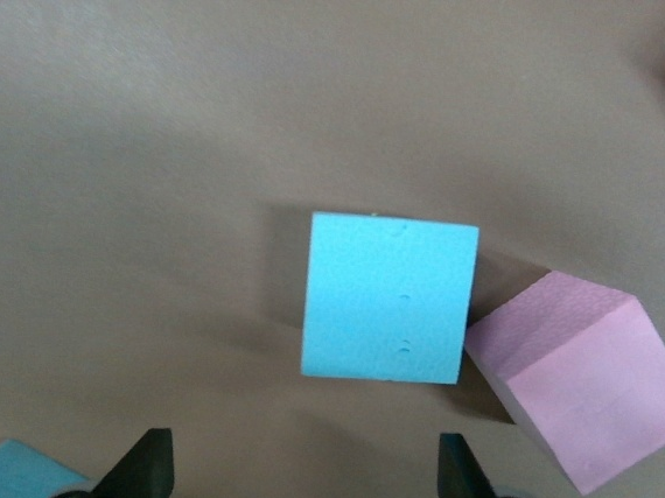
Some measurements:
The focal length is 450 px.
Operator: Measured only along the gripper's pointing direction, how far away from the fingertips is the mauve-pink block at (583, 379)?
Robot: 1.3 cm ahead.
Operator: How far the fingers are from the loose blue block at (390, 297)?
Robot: Distance is 6.5 cm.
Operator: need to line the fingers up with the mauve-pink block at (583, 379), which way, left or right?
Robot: From what I can see, right.
